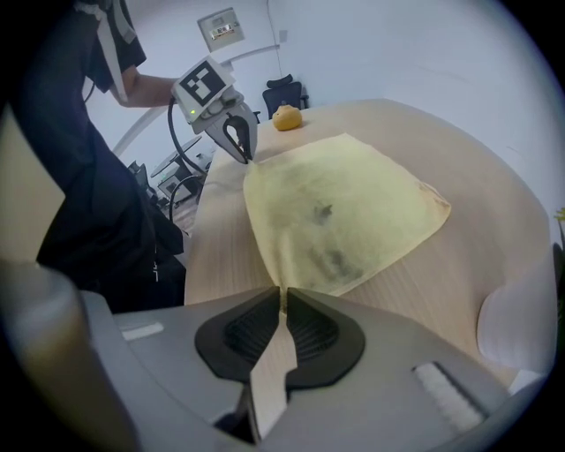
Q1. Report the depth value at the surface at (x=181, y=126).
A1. Around 158.6 cm.

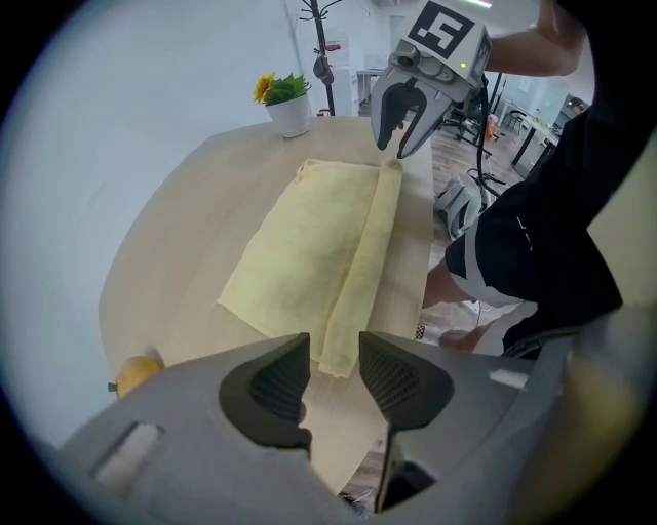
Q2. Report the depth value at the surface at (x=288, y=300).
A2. Around 16.2 cm.

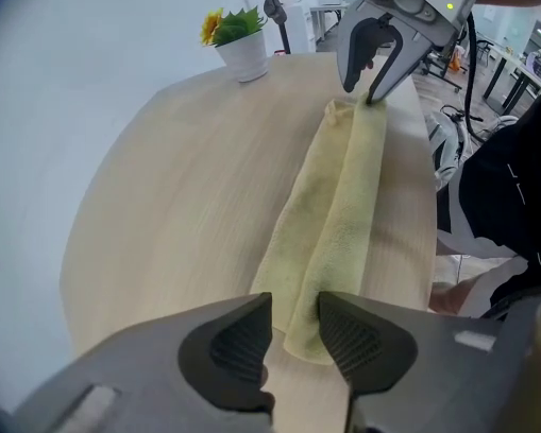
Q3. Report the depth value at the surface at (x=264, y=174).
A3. Around 18.1 cm.

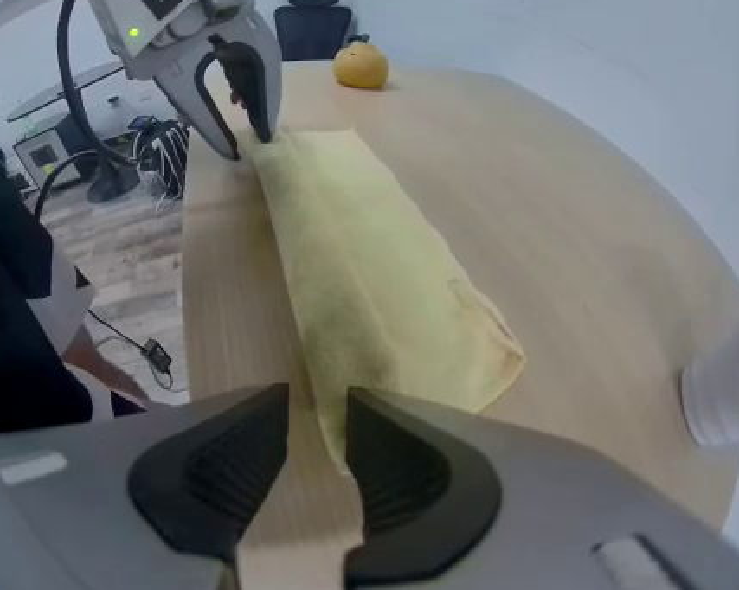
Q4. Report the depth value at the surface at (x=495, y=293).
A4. Around 17.3 cm.

